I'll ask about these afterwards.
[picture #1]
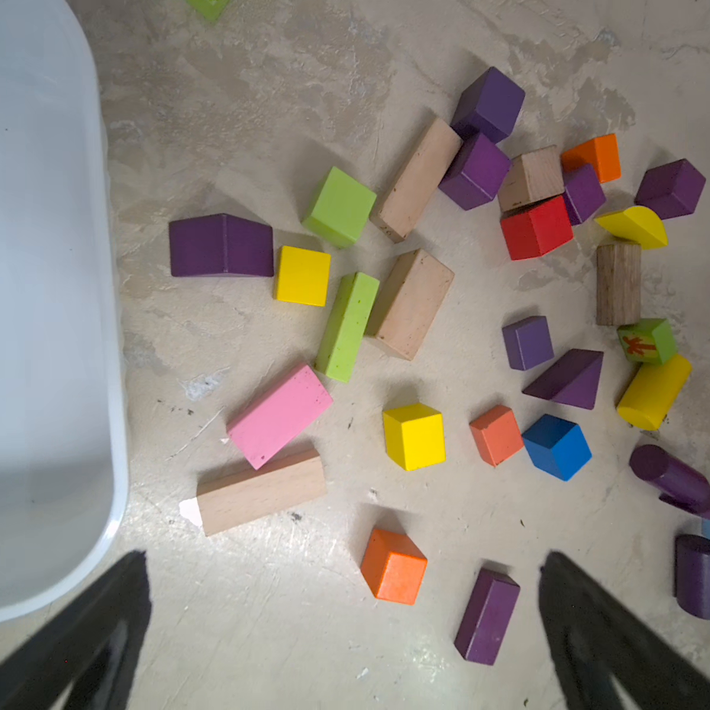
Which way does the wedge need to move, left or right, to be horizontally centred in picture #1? right
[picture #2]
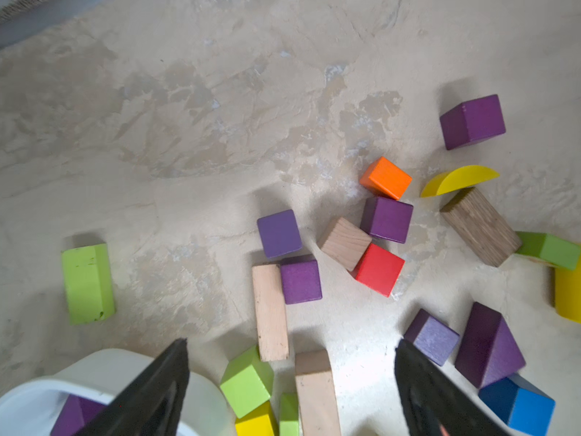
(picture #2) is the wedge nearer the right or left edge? right
